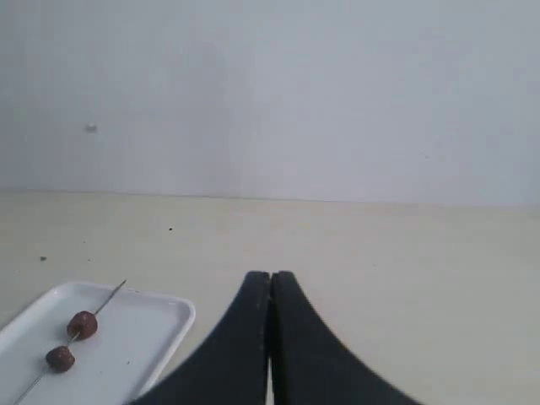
please estimate depth for point [196, 52]
Measure in cm.
Answer:
61.8
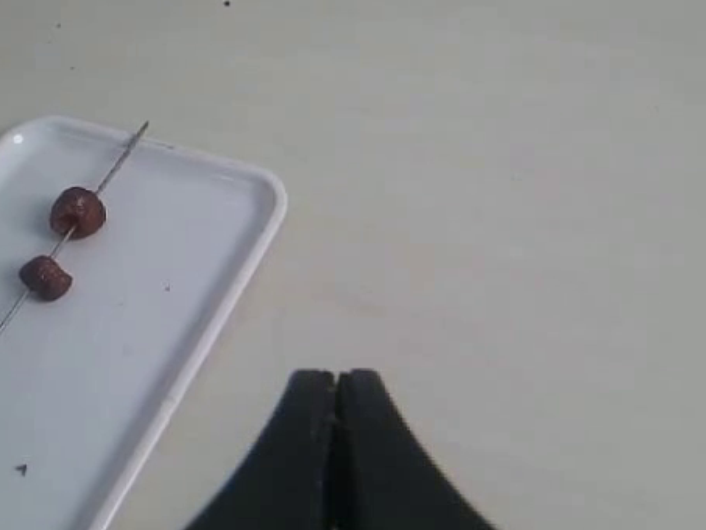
please estimate depth for point [209, 448]
Measure in cm.
Answer:
35.8
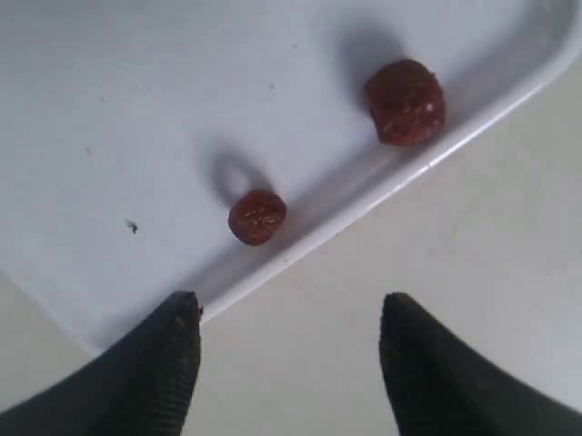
please estimate depth for point [361, 96]
Measure in cm.
Answer:
16.5
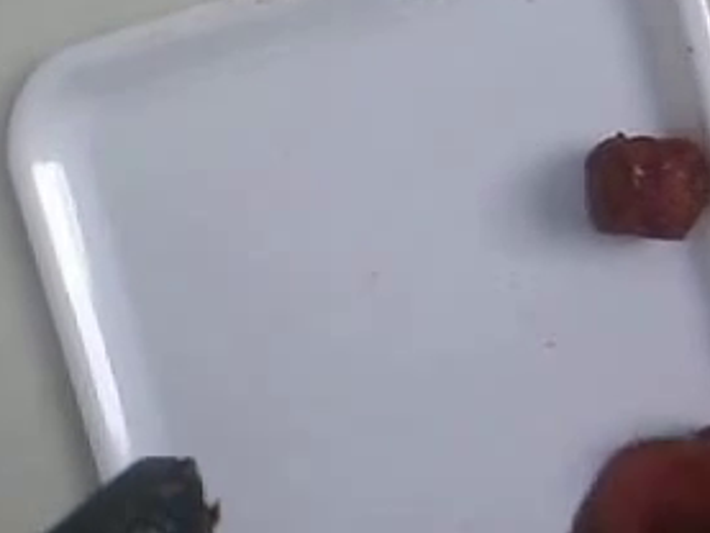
please estimate depth for point [60, 365]
Measure in cm.
Answer:
37.6
